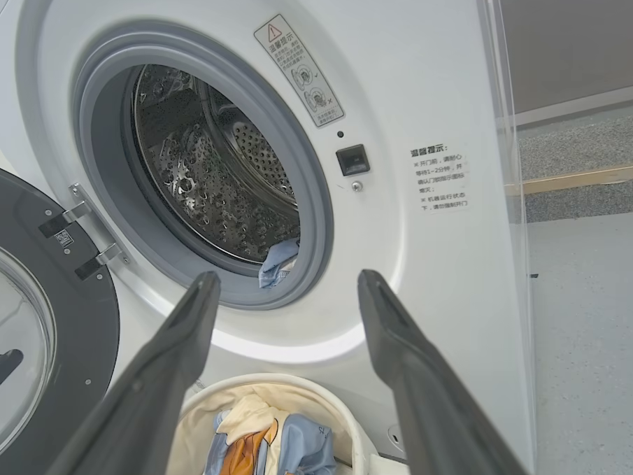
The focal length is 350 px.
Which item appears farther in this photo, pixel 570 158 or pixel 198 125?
pixel 570 158

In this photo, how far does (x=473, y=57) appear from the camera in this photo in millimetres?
191

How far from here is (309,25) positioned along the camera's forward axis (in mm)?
219

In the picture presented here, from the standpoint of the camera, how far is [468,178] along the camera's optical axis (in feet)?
0.754

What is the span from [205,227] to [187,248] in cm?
13.7

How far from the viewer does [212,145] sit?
70.8 cm

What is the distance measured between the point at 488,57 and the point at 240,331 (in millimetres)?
441

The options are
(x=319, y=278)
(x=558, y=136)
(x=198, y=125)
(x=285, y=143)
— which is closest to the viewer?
(x=285, y=143)

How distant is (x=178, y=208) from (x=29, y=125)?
21.4cm

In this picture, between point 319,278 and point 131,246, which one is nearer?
point 319,278

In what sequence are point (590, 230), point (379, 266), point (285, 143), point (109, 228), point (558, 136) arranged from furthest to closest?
point (558, 136), point (590, 230), point (109, 228), point (379, 266), point (285, 143)

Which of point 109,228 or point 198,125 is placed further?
point 198,125

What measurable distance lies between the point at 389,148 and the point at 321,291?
194 mm

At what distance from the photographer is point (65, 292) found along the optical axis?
0.433 meters

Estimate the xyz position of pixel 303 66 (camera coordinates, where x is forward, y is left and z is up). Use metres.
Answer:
(0.243, 0.010, 0.122)

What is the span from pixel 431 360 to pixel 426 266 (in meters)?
0.218

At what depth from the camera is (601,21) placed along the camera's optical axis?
82.3 cm

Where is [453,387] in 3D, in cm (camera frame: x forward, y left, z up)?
(6.8, -2.6, -2.9)

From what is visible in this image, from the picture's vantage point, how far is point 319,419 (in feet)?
1.501

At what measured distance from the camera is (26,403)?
40.5cm

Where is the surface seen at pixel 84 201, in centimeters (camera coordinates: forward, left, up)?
(45.2, 32.5, 5.0)

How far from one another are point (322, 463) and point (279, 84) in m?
0.433

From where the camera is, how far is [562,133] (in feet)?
2.954
